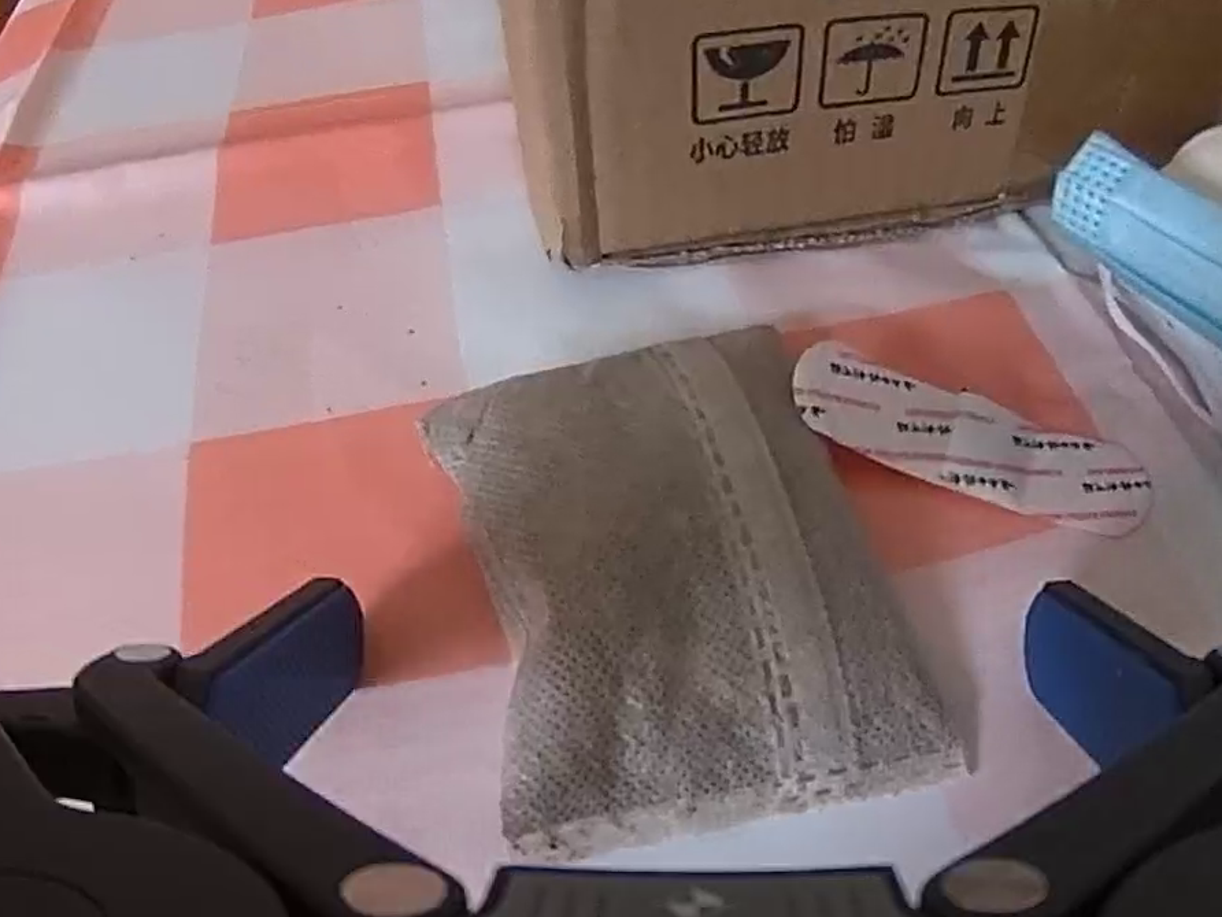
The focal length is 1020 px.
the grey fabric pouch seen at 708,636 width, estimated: 56 mm
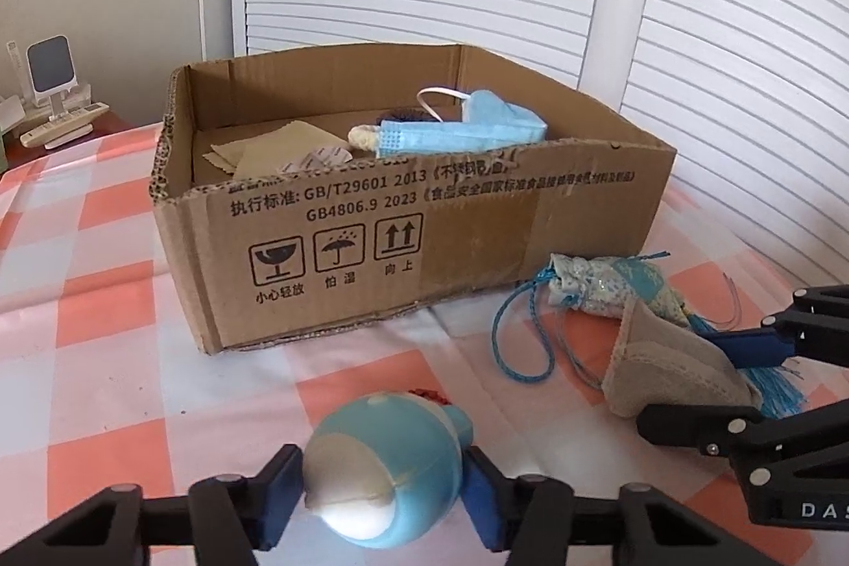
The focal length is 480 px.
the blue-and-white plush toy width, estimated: 43 mm
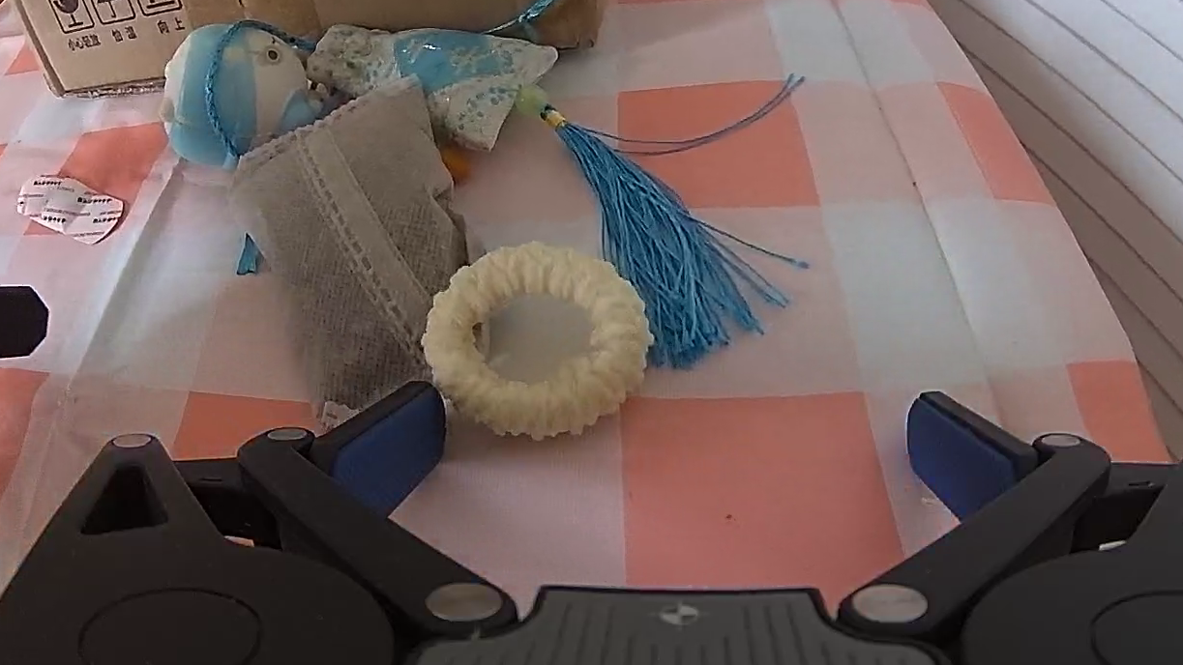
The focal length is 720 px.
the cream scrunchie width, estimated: 47 mm
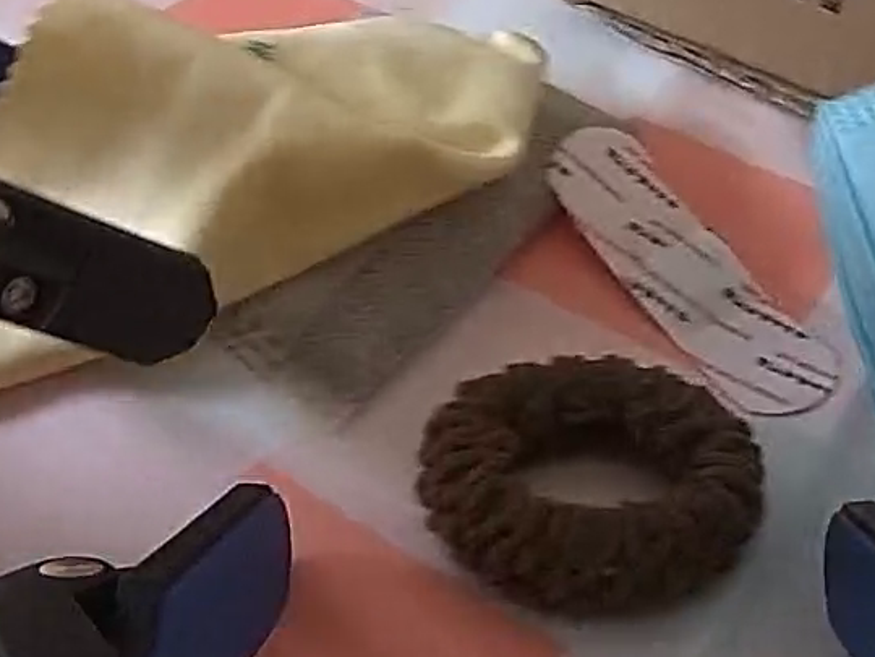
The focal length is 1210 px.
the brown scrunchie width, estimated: 48 mm
